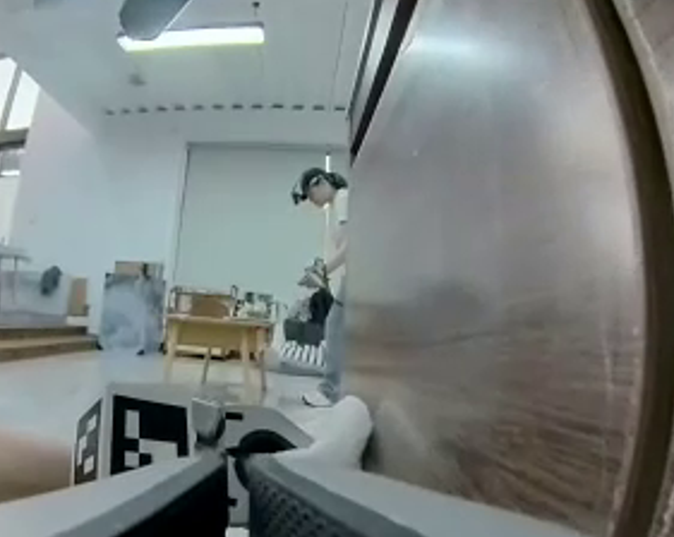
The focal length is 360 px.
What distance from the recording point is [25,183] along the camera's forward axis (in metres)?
3.886

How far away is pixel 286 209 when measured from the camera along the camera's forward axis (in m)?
4.739

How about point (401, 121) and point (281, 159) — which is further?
point (281, 159)

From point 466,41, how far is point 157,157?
502.9cm

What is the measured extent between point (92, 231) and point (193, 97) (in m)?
2.254

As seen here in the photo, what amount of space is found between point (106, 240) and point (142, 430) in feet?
16.007

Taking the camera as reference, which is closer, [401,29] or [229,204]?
[401,29]

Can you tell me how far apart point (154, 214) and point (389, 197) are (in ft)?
15.306

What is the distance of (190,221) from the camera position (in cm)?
446.4

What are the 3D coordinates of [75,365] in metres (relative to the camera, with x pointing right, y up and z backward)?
(-2.119, -0.831, -2.413)

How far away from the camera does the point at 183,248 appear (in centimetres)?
441.3

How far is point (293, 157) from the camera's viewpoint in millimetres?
4833

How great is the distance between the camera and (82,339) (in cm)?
322.9

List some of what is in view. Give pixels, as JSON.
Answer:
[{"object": "door", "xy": [543, 260]}]

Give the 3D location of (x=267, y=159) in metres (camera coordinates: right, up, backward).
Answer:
(-0.901, 1.495, -4.761)

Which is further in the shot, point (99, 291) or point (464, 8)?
point (99, 291)

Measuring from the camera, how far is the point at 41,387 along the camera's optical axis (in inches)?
66.17

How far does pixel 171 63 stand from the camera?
3379 mm
